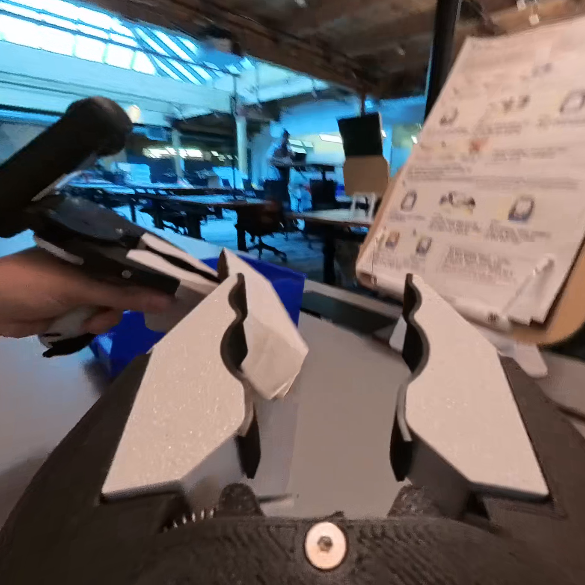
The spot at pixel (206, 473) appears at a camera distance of 2.6 inches.
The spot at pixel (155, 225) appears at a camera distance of 193.2 inches.
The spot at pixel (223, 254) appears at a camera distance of 11.6 inches.
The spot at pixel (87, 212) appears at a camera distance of 11.1 inches.
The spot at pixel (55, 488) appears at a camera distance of 2.5 inches.
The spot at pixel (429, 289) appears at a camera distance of 4.5 inches.
